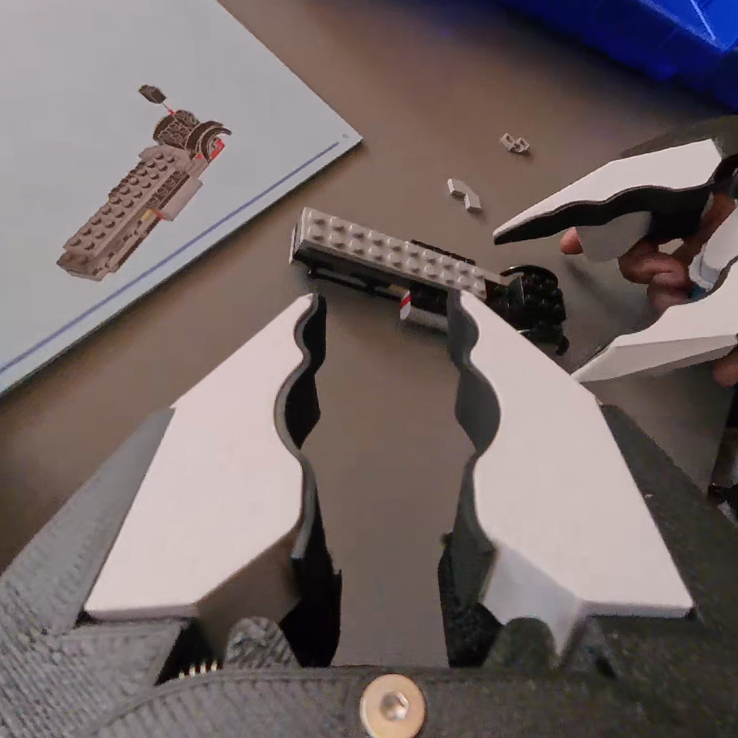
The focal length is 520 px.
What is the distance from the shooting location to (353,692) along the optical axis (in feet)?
0.172

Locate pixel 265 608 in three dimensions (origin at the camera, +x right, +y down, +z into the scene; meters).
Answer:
(-0.013, 0.032, 0.071)

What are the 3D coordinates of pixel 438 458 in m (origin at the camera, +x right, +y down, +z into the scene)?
(0.027, 0.033, 0.196)

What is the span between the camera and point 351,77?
26.6 centimetres

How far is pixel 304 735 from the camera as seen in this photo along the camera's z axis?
0.050 m

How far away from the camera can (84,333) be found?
0.514 ft

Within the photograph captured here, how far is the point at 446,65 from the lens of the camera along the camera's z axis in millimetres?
312

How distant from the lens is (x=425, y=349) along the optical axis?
8.46 inches

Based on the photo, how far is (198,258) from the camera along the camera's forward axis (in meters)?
0.185

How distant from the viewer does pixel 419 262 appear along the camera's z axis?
8.14 inches

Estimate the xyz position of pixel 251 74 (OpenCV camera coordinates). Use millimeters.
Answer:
(-51, -131, 233)

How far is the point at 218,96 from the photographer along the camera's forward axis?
0.218 meters
